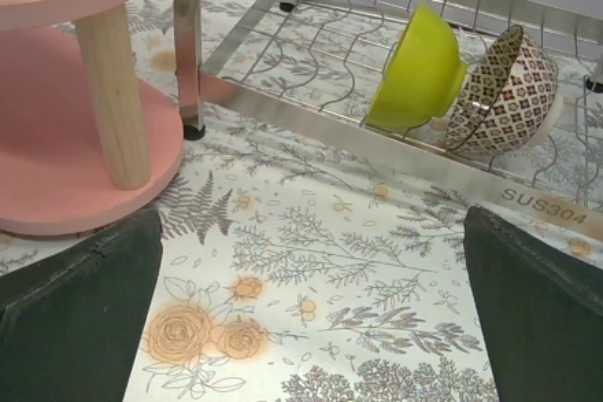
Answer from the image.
Which way should the patterned bowl at (506,98) slide to reach the farther side edge of the photo, right or left?
Answer: left
Is the patterned bowl at (506,98) closest to the right or left edge of the photo?
Answer: right
